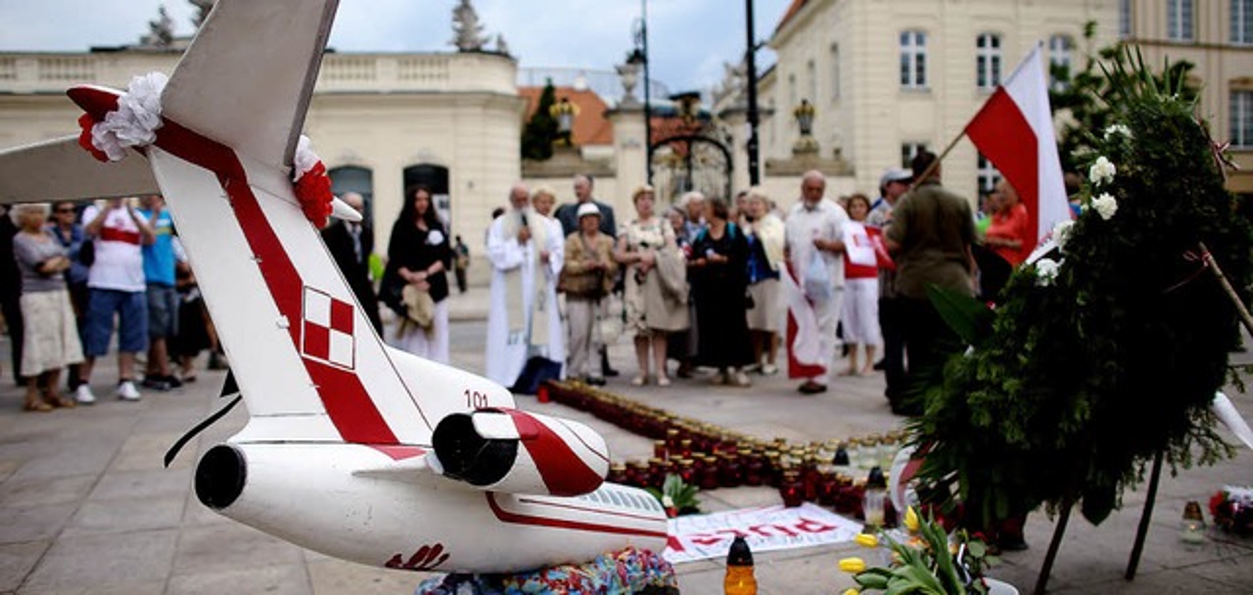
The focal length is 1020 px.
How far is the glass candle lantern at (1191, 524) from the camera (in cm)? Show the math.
Opposite edges: (1194, 500), (1192, 543)
Physical size ≈ 19.2 cm
Size in the image = sqrt((1194 - 1192)^2 + (543 - 500)^2) = 43 px
Distance = focal length * physical size / size in the image = 1020 * 19.2 / 43 = 455.4 cm
